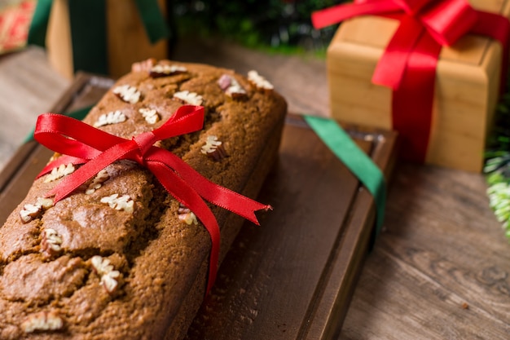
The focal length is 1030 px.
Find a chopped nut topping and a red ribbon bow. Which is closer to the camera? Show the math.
Chopped nut topping: at (42, 322), depth ≈ 45.8 cm
Red ribbon bow: at (148, 157), depth ≈ 51.5 cm
Comparison: 45.8 < 51.5
Answer: chopped nut topping
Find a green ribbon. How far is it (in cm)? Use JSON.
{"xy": [353, 161], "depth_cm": 61.2}
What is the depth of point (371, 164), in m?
0.608
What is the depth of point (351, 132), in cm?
63.7
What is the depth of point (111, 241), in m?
0.484
